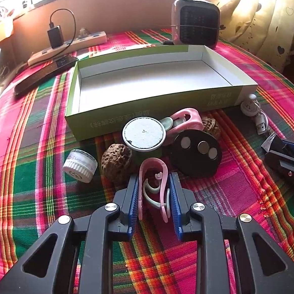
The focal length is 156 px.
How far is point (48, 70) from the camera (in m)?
0.259
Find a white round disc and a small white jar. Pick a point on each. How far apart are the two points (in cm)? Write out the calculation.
White round disc: at (143, 134), depth: about 12.1 cm
Small white jar: at (80, 165), depth: about 11.0 cm
Difference in the image plane: about 5.5 cm
Depth difference = 12.1 - 11.0 = 1.1 cm
Distance = sqrt(difference in the image plane^2 + depth difference^2) = sqrt(5.5^2 + 1.1^2) = 5.6 cm
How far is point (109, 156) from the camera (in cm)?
11.3
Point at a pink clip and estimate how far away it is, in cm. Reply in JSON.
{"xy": [154, 165], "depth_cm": 12.3}
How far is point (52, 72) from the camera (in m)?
0.251
